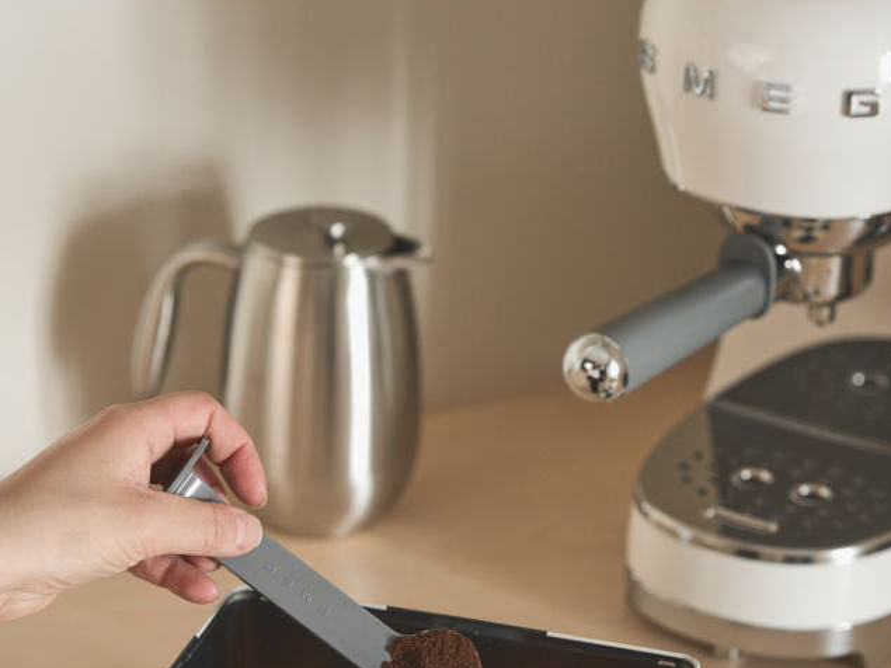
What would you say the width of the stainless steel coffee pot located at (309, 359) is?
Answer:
0.16 m
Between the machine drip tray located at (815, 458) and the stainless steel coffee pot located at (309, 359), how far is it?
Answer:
0.25 m
